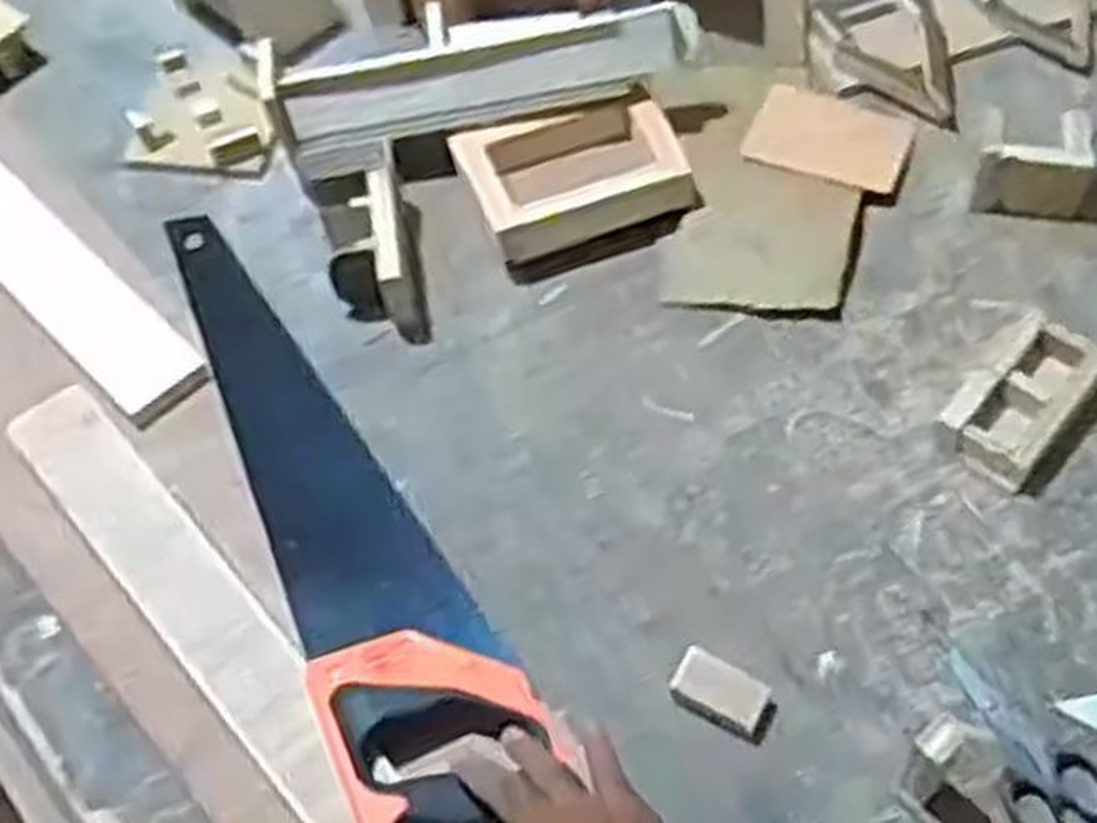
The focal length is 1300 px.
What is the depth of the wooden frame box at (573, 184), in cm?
91.8
